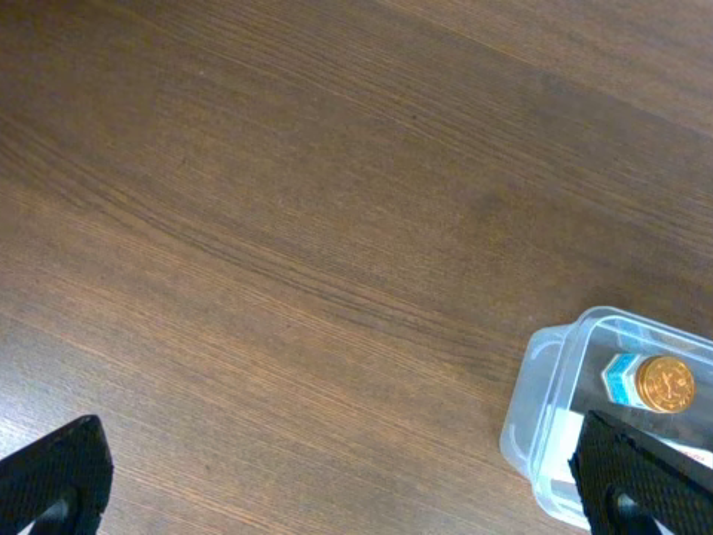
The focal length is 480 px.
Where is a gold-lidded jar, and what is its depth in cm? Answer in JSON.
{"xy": [664, 373], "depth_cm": 34.0}
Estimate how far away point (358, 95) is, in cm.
42.1
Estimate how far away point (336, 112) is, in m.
0.418
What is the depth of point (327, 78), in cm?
42.2
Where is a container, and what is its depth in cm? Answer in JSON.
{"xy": [551, 409], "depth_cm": 29.5}
